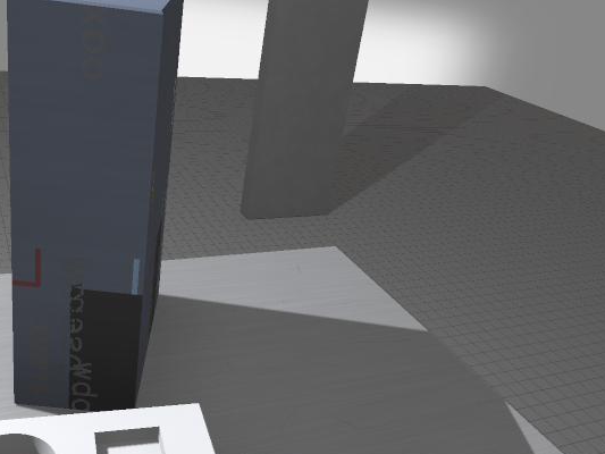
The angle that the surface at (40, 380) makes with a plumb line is 0°.
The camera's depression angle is 24°.
